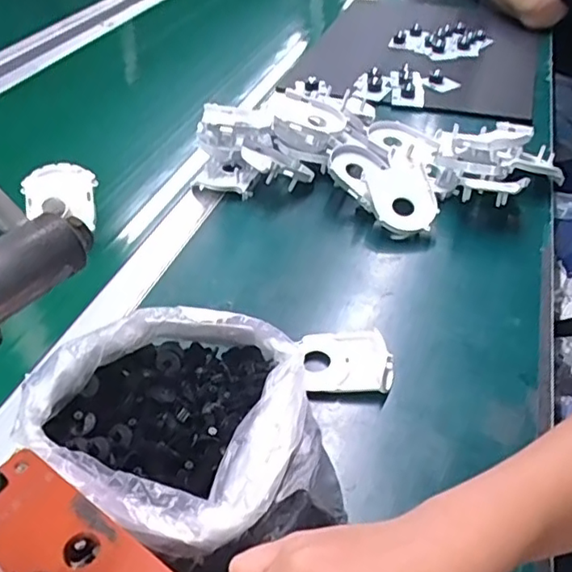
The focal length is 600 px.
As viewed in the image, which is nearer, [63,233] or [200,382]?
[63,233]

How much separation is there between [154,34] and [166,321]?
1.364 meters

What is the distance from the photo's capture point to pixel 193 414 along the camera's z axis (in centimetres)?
42.7

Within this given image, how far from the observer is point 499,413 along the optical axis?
1.421 feet

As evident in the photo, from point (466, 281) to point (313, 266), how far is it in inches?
5.56

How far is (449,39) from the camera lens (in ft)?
3.149

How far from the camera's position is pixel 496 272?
0.572 meters

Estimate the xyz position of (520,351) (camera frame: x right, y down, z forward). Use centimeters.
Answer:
(19.0, 5.3, 48.4)

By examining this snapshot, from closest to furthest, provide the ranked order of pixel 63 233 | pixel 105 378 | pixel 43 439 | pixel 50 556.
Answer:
pixel 63 233, pixel 50 556, pixel 43 439, pixel 105 378

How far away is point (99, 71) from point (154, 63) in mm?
188

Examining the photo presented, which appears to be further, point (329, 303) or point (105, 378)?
point (329, 303)

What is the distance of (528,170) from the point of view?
0.638 meters

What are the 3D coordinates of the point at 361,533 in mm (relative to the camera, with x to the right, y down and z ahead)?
(33, 109, 264)

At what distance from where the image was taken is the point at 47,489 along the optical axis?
31.7cm

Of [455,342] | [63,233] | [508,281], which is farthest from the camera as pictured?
[508,281]

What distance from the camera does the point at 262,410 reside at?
1.277ft

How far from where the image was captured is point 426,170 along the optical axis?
2.064 ft

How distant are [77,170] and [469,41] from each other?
0.657 metres

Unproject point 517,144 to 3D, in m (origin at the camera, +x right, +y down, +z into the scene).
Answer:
(0.247, -0.151, 0.637)

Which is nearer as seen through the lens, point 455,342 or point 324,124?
point 455,342

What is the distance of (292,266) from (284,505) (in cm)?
26.5

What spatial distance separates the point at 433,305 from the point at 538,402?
0.383 feet

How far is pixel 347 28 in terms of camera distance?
1.069m
